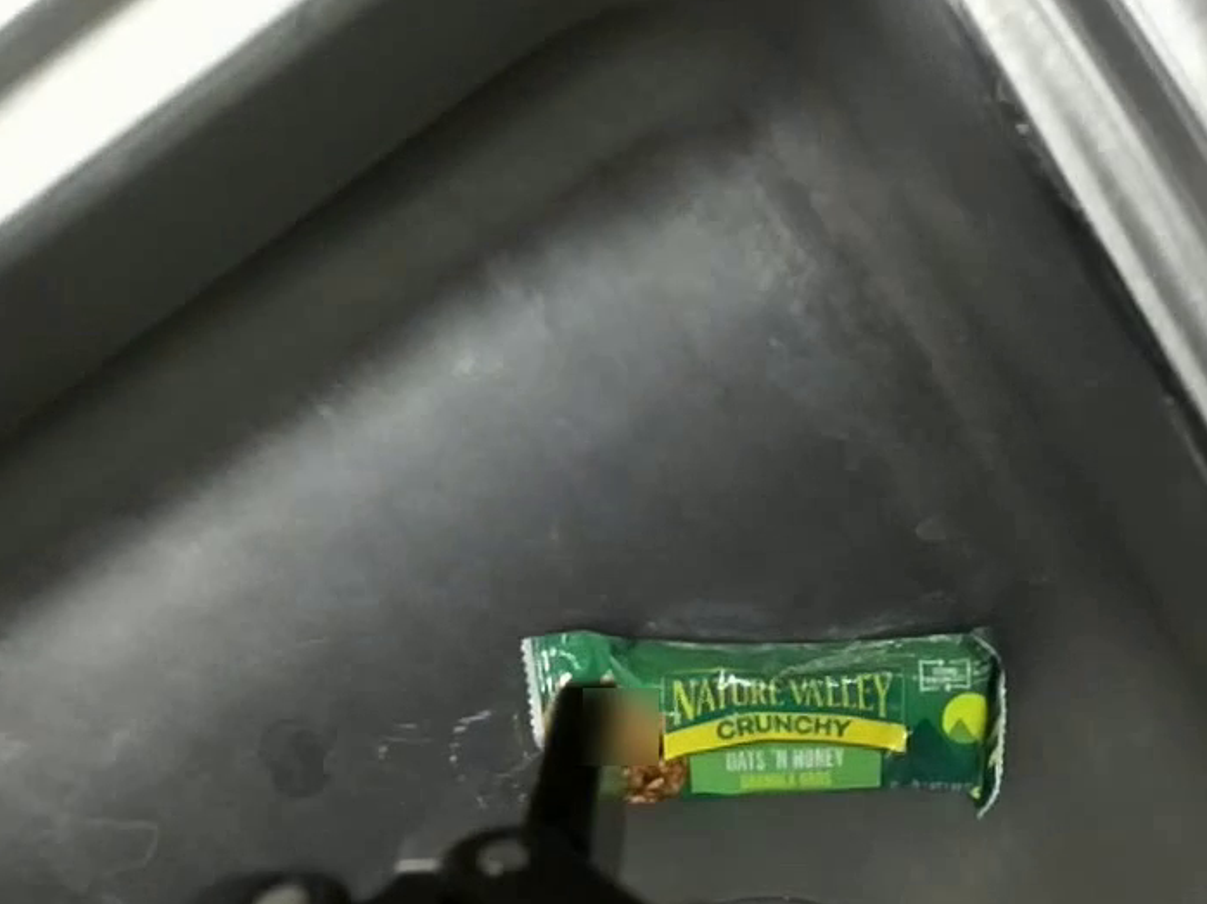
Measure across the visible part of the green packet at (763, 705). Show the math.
Actual size ≈ 4.1 cm
Edge pixels: (763, 643), (763, 792)
Size in the image = 792 - 643 = 149 px
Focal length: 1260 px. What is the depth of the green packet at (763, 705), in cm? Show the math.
Distance = focal length · actual size / size in the image = 1260 · 4.1 / 149 = 34.7 cm
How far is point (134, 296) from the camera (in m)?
0.28
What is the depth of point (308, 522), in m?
0.35
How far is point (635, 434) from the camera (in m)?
0.35
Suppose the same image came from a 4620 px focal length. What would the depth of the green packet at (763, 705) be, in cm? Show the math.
Distance = focal length · actual size / size in the image = 4620 · 4.1 / 149 = 127.1 cm
